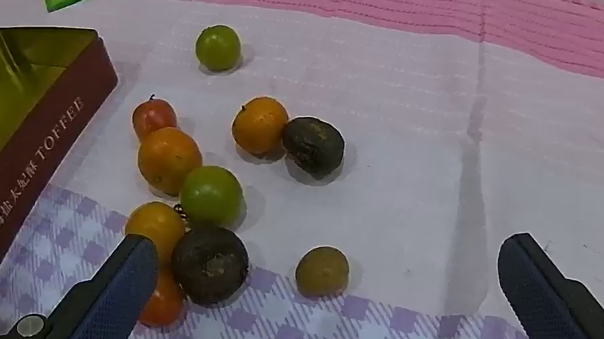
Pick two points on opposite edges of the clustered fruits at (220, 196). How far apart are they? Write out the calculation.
True size ≈ 3.5 cm
Endpoints: (180, 191), (245, 200)
Apparent size = √((245 - 180)² + (200 - 191)²) = 66 px
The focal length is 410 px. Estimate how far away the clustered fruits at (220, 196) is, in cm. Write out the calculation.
Depth = focal length × true size / apparent size = 410 × 3.5 / 66 = 21.7 cm
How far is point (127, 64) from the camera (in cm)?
33.1
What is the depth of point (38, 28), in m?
0.298
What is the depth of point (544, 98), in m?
0.292
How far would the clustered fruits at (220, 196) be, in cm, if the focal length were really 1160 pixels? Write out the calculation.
Depth = focal length × true size / apparent size = 1160 × 3.5 / 66 = 61.5 cm
